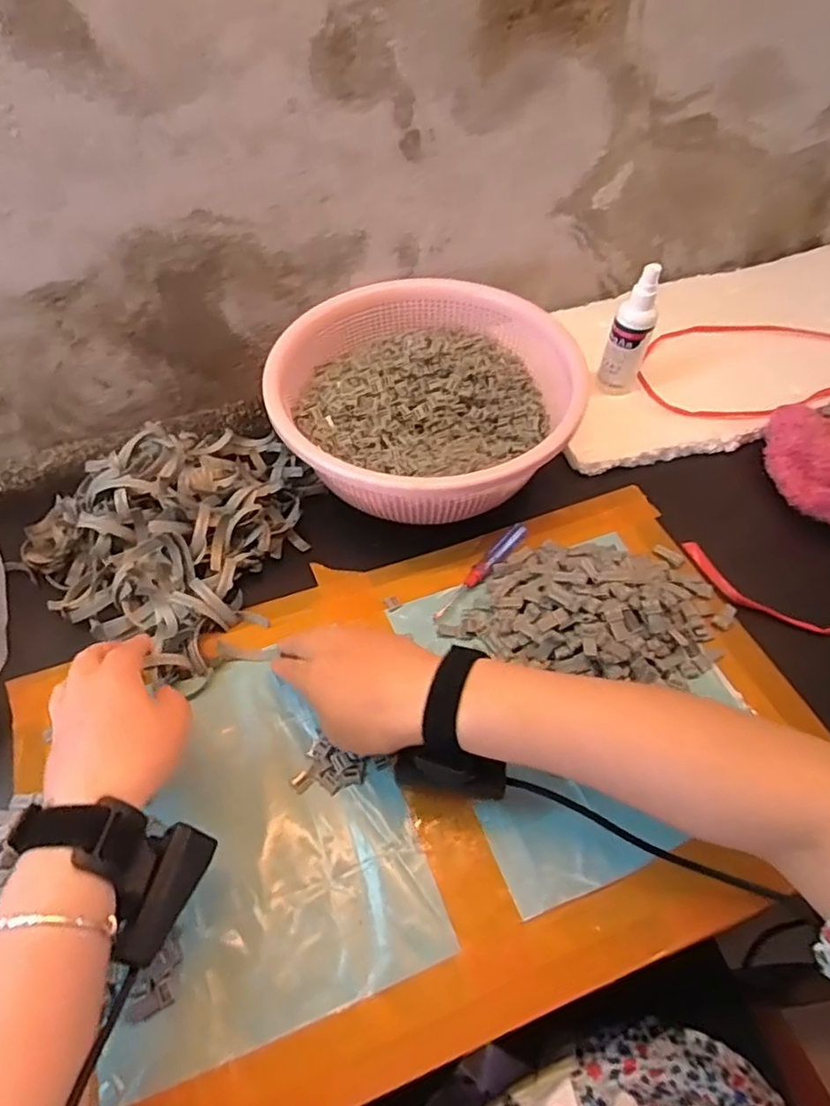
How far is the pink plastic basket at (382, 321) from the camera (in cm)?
57.4
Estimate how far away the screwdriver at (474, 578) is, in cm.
52.8
